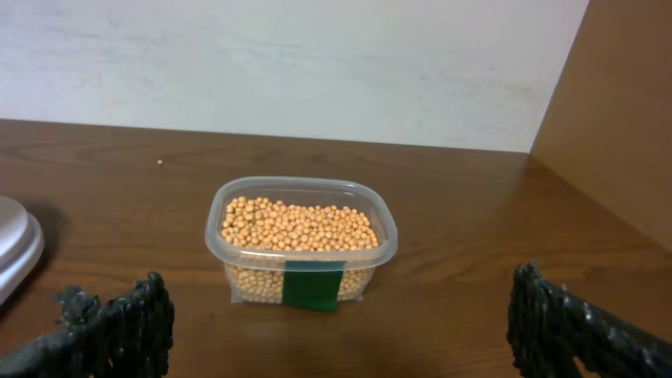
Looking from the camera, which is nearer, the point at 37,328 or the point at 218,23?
the point at 37,328

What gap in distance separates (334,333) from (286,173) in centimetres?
27.1

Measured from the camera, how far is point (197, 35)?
20.16 inches

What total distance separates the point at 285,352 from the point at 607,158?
579 mm

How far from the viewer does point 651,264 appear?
423 mm

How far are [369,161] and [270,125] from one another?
0.184 metres

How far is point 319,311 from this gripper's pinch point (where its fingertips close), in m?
0.217

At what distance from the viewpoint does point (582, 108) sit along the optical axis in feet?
1.925

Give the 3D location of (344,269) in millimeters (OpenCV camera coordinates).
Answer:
(9, 64, 264)

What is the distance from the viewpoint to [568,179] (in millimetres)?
610

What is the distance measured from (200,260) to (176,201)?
0.113 meters

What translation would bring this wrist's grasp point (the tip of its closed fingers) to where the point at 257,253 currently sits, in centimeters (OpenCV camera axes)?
(-5.5, 1.4, 15.6)

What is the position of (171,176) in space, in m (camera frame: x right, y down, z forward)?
(-0.217, -0.014, 0.458)

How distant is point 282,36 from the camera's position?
0.531m

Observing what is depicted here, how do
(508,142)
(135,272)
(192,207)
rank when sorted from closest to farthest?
(135,272) → (192,207) → (508,142)

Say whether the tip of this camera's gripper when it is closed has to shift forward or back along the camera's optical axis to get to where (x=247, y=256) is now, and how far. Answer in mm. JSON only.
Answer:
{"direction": "forward", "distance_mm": 155}

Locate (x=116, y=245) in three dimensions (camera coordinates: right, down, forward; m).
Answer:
(-0.216, 0.058, 0.336)

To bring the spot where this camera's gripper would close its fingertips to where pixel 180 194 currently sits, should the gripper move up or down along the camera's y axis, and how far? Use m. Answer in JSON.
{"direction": "up", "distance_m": 0.025}

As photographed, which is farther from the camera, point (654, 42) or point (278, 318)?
point (654, 42)

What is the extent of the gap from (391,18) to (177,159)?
397 mm

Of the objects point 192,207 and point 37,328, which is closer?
point 37,328

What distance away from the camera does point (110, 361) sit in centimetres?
7.4

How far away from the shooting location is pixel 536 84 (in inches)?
25.03

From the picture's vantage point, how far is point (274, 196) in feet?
1.115

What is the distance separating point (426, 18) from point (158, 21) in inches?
16.27

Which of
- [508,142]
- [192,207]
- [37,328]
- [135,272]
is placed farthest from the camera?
[508,142]

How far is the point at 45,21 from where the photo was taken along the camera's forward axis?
474 mm
